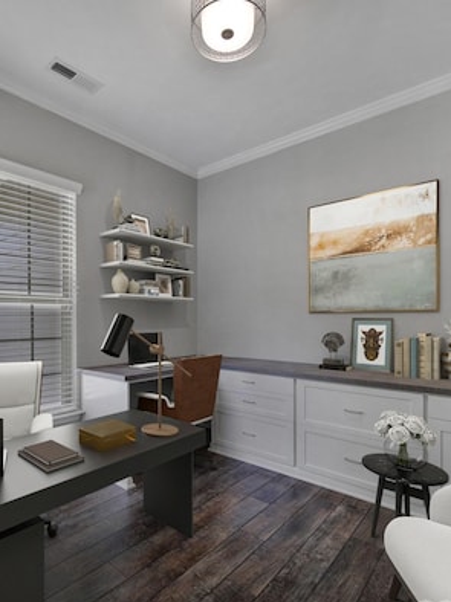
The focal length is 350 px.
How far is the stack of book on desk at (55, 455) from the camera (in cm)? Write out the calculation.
Edges: (18, 452), (83, 460)
True size ≈ 28.0 cm
Size in pixels = √((83 - 18)² + (460 - 452)²) = 65 px
Depth = focal length × true size / size in pixels = 350 × 28.0 / 65 = 150.8 cm
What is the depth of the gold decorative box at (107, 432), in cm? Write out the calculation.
Edges: (79, 441), (135, 427)
True size ≈ 27.8 cm
Size in pixels = √((135 - 79)² + (441 - 427)²) = 58 px
Depth = focal length × true size / size in pixels = 350 × 27.8 / 58 = 167.8 cm
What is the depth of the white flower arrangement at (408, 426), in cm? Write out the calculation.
Edges: (375, 431), (433, 431)
True size ≈ 30.8 cm
Size in pixels = 433 - 375 = 58 px
Depth = focal length × true size / size in pixels = 350 × 30.8 / 58 = 185.9 cm
